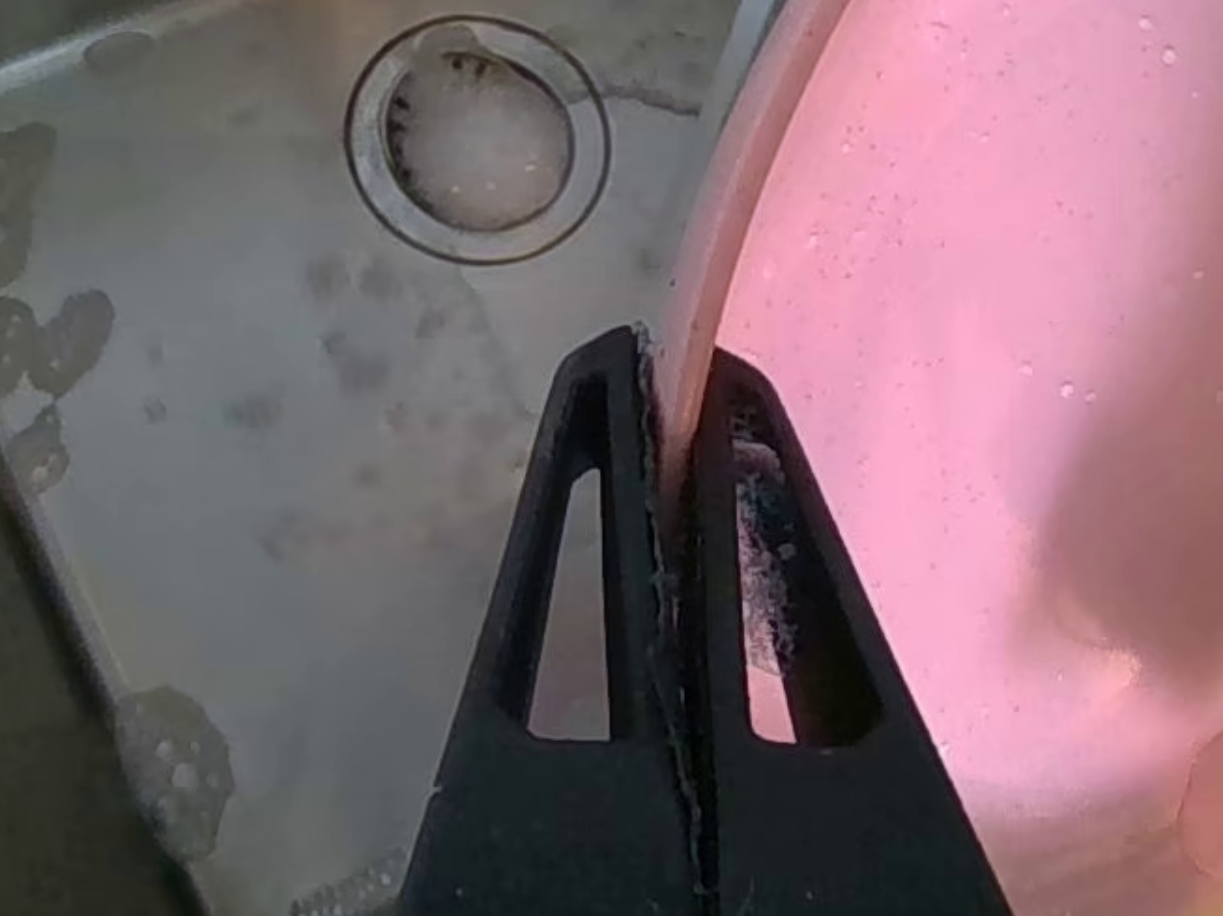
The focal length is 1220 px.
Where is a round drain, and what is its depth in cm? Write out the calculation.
Position in the image: (479, 120)
Opposite edges: (346, 140), (608, 140)
Size in the image = 608 - 346 = 262 px
True size ≈ 11.7 cm
Depth = focal length × true size / size in the image = 1220 × 11.7 / 262 = 54.5 cm
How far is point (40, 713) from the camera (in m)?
0.406
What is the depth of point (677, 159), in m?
0.557
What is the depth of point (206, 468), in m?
0.491
